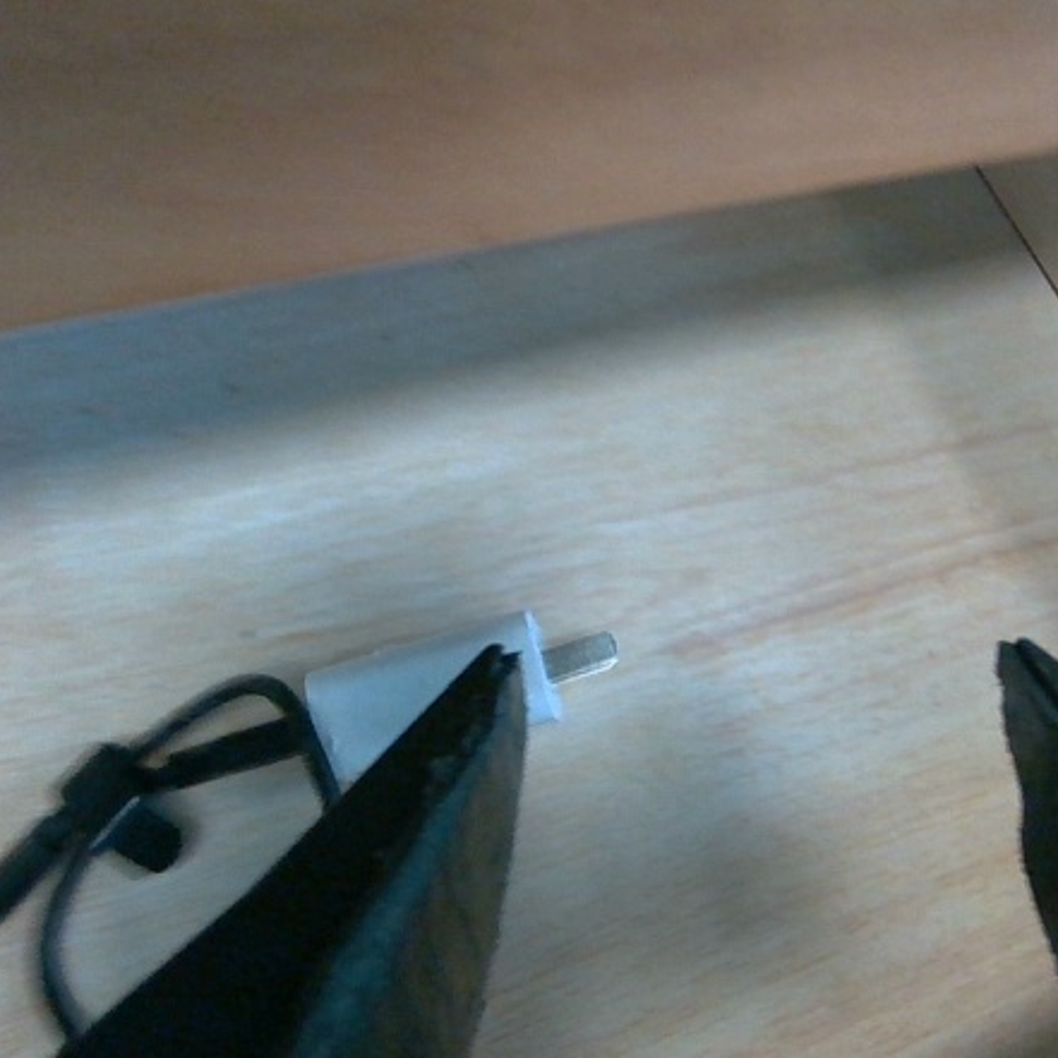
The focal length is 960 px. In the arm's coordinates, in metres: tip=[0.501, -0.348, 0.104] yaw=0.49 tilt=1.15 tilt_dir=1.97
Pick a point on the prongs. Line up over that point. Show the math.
Prongs: at (586, 653)
Going straight down, the gripper lands at: (561, 944)
Offset right in the picture ≈ 0.000 m
Offset up in the picture ≈ 0.068 m
Picture right, in the arm's axes = (cos(yaw), sin(yaw)) = (cos(0.49), sin(0.49)) = (0.882, 0.471)
Picture up, in the arm's axes = (-sin(yaw), cos(yaw)) = (-0.471, 0.882)
Move = offset right × picture right + offset up × picture up = 0.000 × (0.882, 0.471) + 0.068 × (-0.471, 0.882) = (-0.032, 0.060) m
Goal = tip + move = (0.501, -0.348) + (-0.032, 0.060) = (0.469, -0.288) m
Length of the move = √((-0.032)² + 0.060²) = 0.068 m
Lined up already (within 0.02 m)? 0.068 ≥ 0.02, so no
